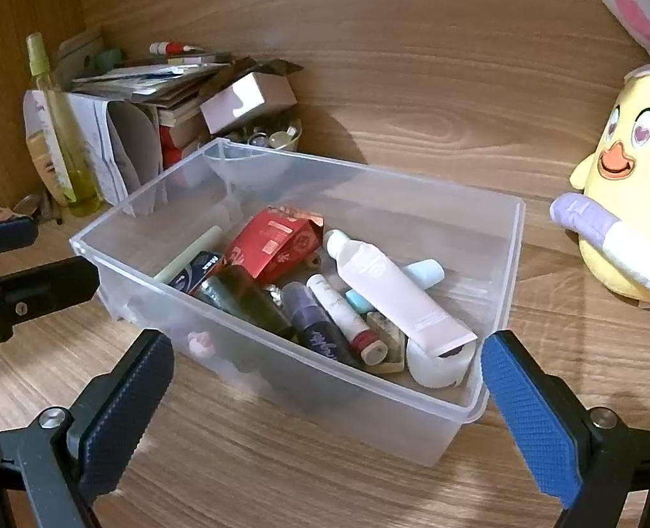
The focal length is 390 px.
Guess how far the spot at column 350, row 349 is from the lens.
a. 2.2 inches
b. 5.4 inches
c. 3.4 inches
d. 8.5 inches
d
I need to know which is nearer the camera, the spot at column 394, row 485 or the spot at column 12, row 346.
a. the spot at column 394, row 485
b. the spot at column 12, row 346
a
I want to know how far the spot at column 117, row 158 is from the camera.
a. 13.1 inches
b. 8.3 inches
c. 5.2 inches
d. 3.3 inches
a
